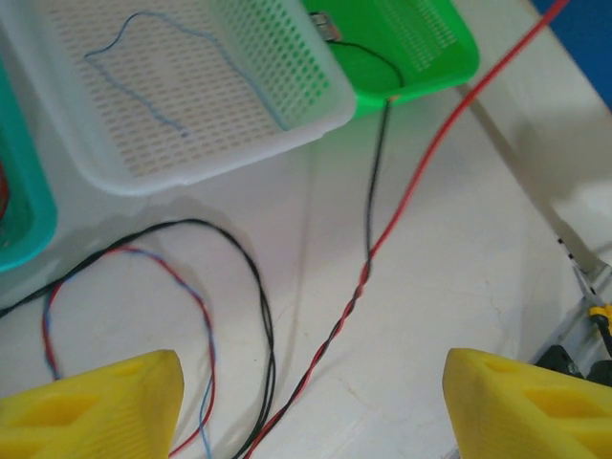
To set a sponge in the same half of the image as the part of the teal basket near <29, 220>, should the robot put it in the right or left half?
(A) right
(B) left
B
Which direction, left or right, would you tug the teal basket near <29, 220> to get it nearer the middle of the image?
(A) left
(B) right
B
